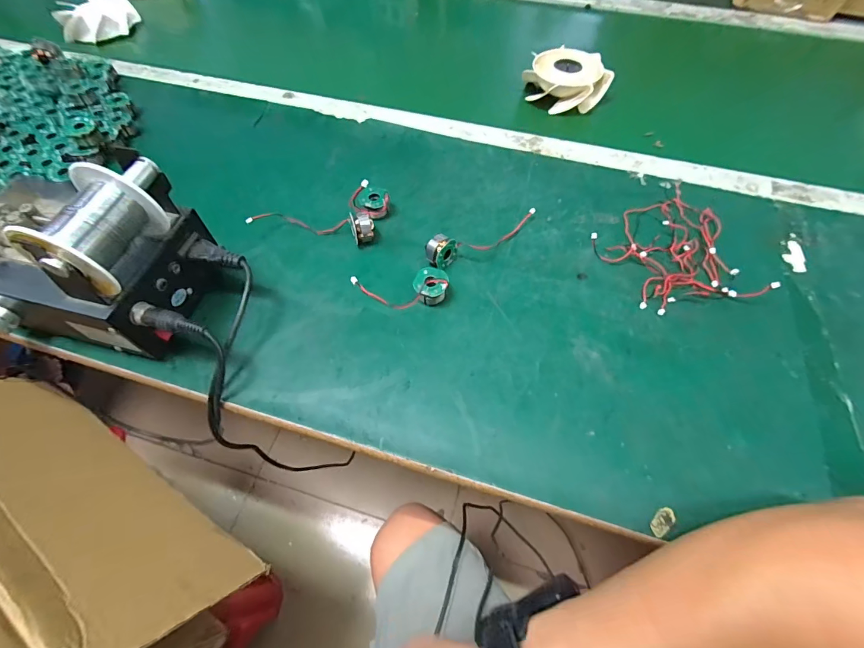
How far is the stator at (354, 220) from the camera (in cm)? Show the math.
Edge pixels: (245, 223), (374, 223)
True size ≈ 13.6 cm
Size in pixels = 374 - 245 = 129 px
Focal length ≈ 400 px
Distance from the camera = focal length × true size / size in pixels = 400 × 13.6 / 129 = 42.2 cm
